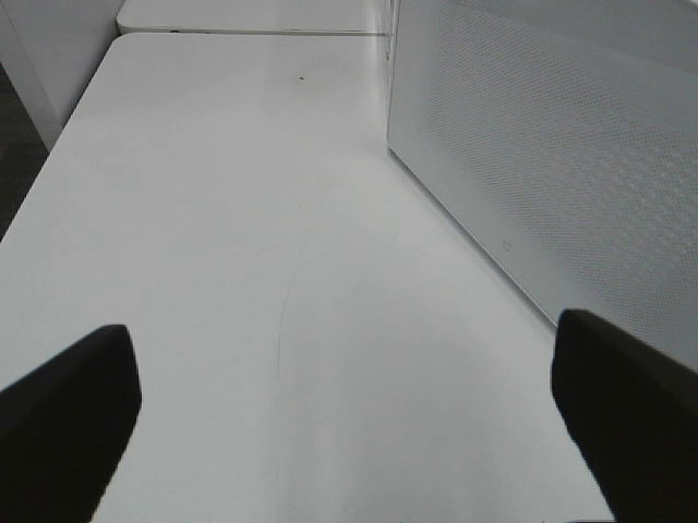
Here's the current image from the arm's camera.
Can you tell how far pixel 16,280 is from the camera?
~450 mm

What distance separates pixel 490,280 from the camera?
~451 mm

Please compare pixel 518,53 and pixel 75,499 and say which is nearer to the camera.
Pixel 75,499

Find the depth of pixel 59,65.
~603 mm

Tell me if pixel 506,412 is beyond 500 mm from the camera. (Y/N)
N

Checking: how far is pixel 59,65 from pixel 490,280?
~517 mm

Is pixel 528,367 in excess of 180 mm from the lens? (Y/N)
Y

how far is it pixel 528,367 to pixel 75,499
~355 mm

